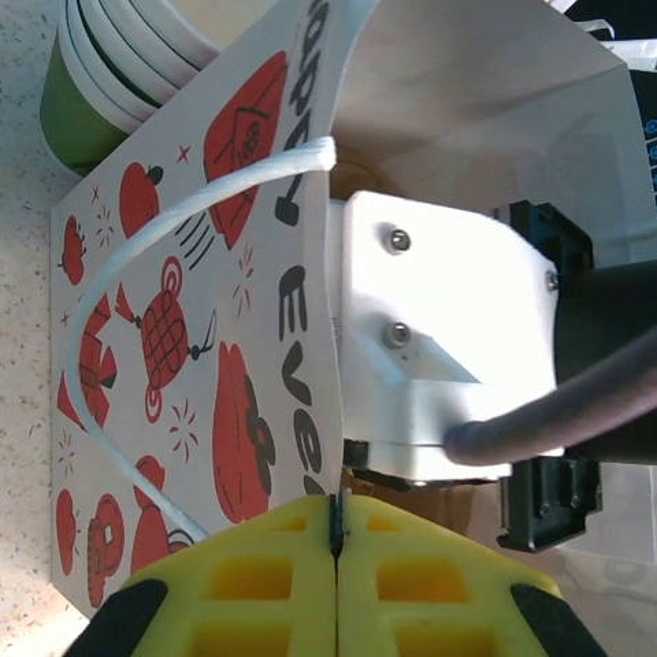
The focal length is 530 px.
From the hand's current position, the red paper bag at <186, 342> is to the left.
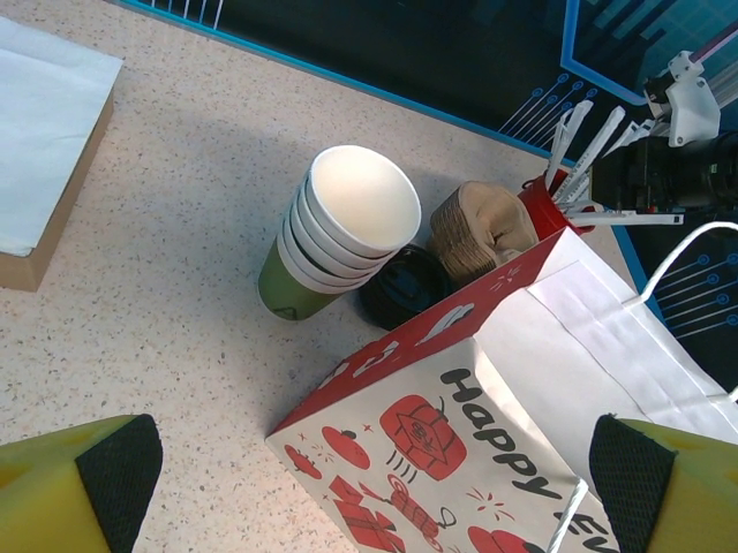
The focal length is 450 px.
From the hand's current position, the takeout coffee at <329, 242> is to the left.
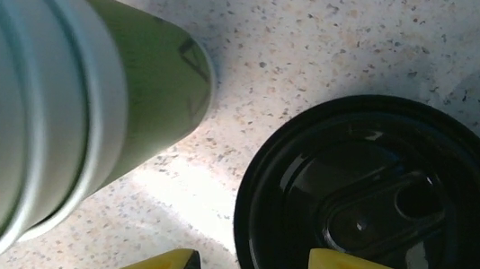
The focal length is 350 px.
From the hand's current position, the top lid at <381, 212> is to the right.
